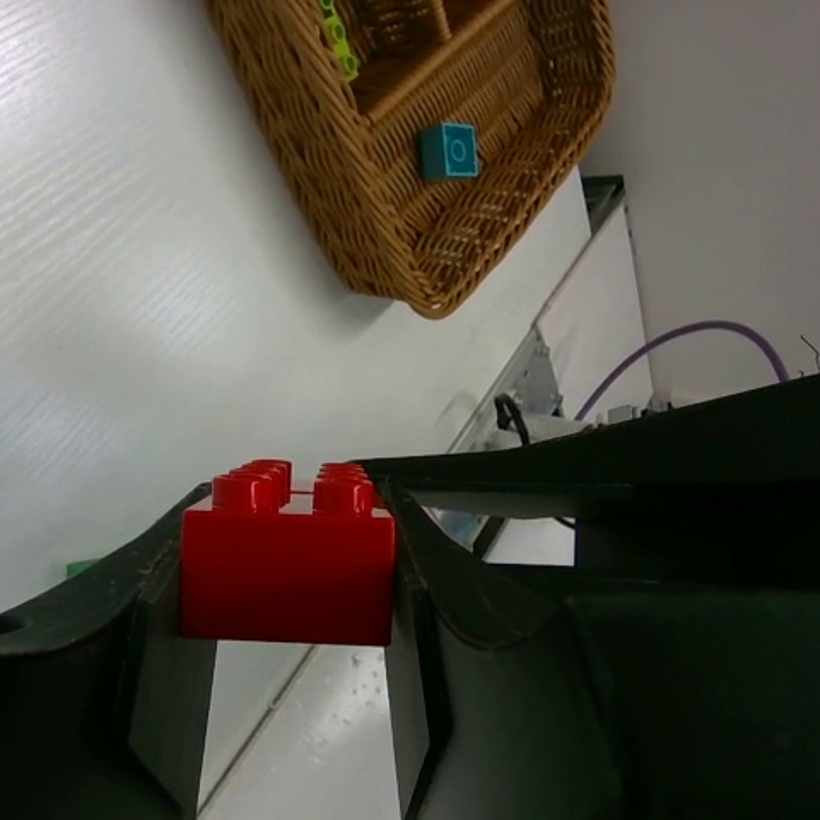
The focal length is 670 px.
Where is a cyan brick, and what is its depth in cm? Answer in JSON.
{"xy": [448, 151], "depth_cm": 42.3}
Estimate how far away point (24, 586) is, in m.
0.300
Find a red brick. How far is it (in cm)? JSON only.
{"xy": [289, 556], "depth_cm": 10.4}
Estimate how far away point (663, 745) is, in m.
0.031
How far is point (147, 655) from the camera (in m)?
0.063
